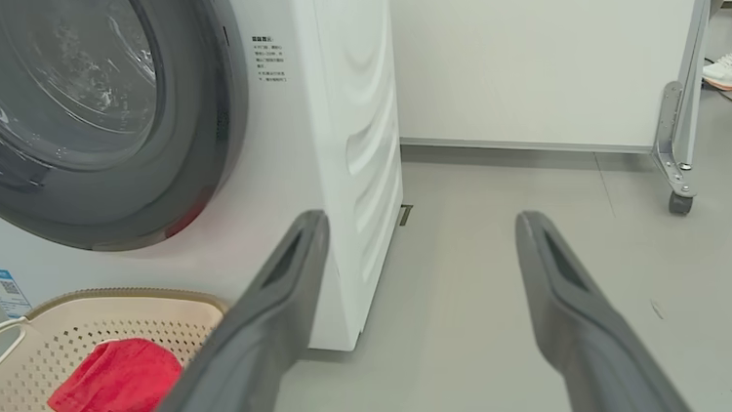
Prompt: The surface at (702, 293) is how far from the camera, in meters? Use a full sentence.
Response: Relative to the camera, the surface at (702, 293) sits at a depth of 0.70 m.

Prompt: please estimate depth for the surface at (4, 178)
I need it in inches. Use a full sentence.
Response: The z-distance from the camera to the surface at (4, 178) is 24 in.

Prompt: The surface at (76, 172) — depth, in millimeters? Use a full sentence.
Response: The z-distance from the camera to the surface at (76, 172) is 590 mm.

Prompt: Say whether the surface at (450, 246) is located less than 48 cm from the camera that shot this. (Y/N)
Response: N

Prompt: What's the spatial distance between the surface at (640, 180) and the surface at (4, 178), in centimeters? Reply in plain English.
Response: Straight-line distance, the surface at (640, 180) to the surface at (4, 178): 113 cm.

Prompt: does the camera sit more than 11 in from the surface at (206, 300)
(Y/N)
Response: Y

